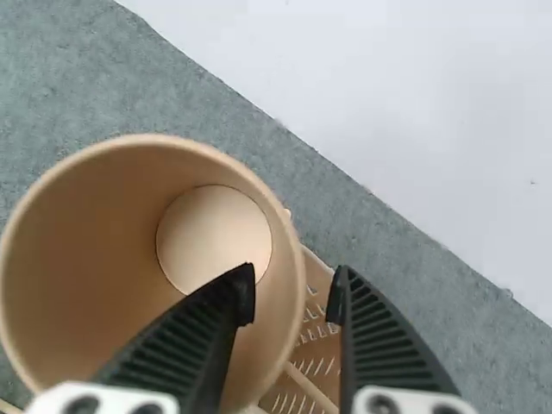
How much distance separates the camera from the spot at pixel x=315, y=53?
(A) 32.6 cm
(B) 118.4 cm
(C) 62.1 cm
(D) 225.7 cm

(A) 32.6 cm

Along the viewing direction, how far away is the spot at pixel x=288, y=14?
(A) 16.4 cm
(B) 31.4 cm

(B) 31.4 cm

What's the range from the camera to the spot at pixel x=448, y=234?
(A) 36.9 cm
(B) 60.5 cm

(A) 36.9 cm

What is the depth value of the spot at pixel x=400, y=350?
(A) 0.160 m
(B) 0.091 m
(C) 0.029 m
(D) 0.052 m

(B) 0.091 m

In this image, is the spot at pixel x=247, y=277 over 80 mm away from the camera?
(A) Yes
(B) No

(A) Yes

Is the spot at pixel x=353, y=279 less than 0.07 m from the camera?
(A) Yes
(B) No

(B) No

